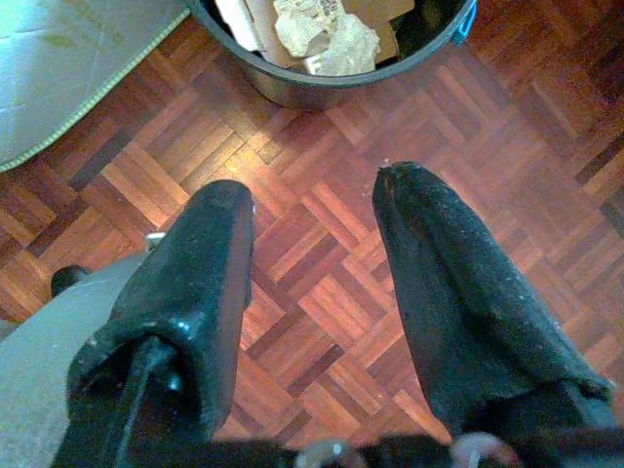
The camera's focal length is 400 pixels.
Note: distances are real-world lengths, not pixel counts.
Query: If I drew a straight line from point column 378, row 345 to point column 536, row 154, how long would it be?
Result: 43.3 centimetres
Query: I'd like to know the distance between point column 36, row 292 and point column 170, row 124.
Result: 36.3 centimetres
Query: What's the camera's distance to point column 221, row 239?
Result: 6.7 centimetres
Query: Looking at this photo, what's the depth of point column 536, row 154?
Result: 67.4 centimetres
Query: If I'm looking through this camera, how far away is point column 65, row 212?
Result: 63.1 centimetres
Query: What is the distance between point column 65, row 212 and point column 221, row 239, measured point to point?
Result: 68.2 centimetres
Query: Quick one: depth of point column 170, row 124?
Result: 62.9 centimetres
